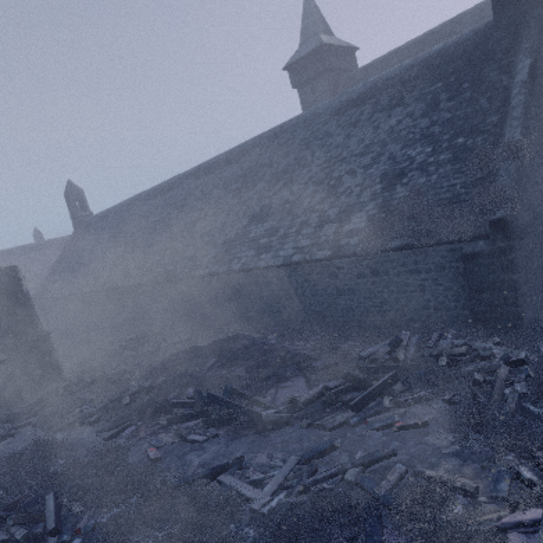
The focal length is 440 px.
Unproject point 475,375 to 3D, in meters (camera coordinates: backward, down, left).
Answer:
(-8.99, 2.19, -4.26)

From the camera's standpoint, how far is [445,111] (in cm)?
1507

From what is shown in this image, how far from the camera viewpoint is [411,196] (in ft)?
43.9

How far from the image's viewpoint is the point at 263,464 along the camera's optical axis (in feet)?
27.8

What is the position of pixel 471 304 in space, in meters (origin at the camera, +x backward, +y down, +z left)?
(-11.87, 0.94, -5.43)

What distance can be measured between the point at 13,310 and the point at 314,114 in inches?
632

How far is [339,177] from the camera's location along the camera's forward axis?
57.2 feet

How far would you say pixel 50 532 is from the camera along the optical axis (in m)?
7.78

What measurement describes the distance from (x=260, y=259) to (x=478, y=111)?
9191 millimetres

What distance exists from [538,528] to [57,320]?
4284 cm

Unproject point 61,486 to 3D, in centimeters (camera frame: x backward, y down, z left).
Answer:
(-931, 467, 452)

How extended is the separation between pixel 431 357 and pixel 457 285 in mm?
2963

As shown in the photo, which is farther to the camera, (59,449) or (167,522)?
(59,449)

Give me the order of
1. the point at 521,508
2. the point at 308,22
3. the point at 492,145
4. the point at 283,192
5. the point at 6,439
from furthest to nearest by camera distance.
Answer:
the point at 308,22 > the point at 283,192 > the point at 6,439 > the point at 492,145 > the point at 521,508

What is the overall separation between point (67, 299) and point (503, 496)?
123ft

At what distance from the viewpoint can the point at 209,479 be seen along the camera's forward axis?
7894 millimetres

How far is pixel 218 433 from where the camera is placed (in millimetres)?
10531

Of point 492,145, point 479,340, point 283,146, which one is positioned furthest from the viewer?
point 283,146

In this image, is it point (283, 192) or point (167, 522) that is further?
point (283, 192)

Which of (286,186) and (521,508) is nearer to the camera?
(521,508)

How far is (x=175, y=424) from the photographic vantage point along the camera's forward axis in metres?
11.2

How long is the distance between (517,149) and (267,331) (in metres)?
10.9

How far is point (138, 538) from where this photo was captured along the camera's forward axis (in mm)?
7231
